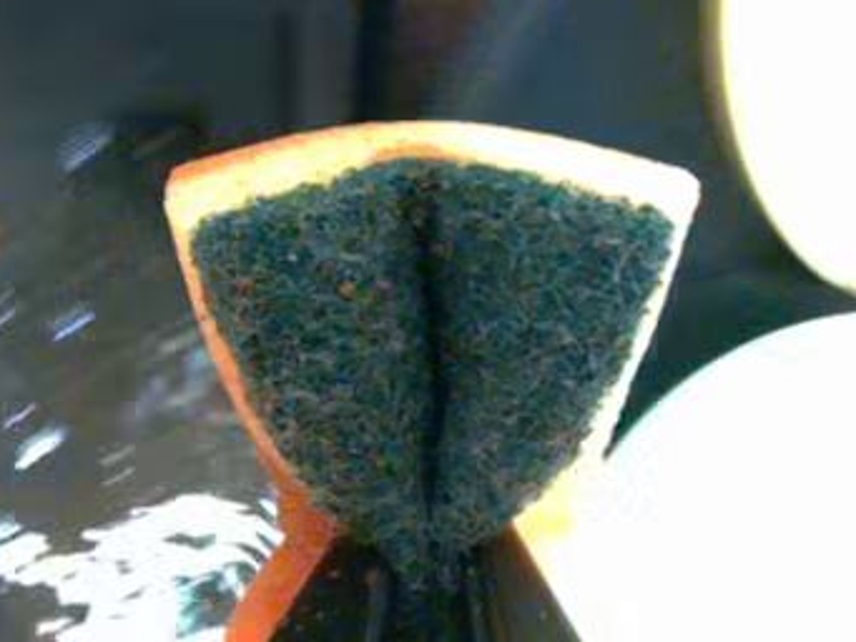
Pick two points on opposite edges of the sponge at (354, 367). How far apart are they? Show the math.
Actual size ≈ 4.4 cm
Edges: (196, 310), (595, 454)
Size in the image = √((595 − 196)² + (454 − 310)²) = 424 px
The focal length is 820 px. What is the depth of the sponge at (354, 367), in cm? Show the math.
Distance from the camera = focal length × actual size / size in the image = 820 × 4.4 / 424 = 8.5 cm
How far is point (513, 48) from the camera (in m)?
0.206
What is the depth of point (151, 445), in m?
0.186
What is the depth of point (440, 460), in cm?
8.2
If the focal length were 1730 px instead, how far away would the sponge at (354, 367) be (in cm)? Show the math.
Distance from the camera = focal length × actual size / size in the image = 1730 × 4.4 / 424 = 18.0 cm
